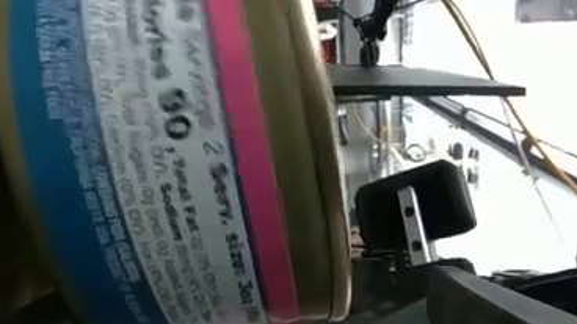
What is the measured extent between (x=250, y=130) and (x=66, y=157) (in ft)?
0.083

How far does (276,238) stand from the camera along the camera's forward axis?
0.073 metres

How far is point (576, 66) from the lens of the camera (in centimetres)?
319.0

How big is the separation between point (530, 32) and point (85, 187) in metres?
4.007

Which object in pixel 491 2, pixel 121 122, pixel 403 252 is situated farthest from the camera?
pixel 491 2

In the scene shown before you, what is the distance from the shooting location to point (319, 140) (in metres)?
0.069

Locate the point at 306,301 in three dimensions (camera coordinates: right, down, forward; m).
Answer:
(0.003, 0.022, 0.081)

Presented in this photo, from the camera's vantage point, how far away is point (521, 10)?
3.753 metres

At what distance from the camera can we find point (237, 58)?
67 mm

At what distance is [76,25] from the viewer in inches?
2.64

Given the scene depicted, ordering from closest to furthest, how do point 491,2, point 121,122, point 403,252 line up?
point 121,122
point 403,252
point 491,2

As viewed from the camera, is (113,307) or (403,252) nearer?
(113,307)

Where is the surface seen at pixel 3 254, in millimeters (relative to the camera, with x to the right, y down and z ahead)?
(-47, 15, 79)

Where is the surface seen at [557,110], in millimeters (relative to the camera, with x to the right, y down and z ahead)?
(1612, -304, 3292)

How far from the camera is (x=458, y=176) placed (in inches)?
11.79

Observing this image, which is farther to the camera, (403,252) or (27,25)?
(403,252)

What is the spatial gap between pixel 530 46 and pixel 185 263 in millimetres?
3967

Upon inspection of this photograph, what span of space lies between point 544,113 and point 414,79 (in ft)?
9.196

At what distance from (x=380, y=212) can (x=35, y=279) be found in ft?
0.774

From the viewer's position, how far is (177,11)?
2.64 inches

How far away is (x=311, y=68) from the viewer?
6.8 centimetres

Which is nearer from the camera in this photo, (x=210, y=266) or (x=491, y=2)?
(x=210, y=266)

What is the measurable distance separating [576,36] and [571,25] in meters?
0.082
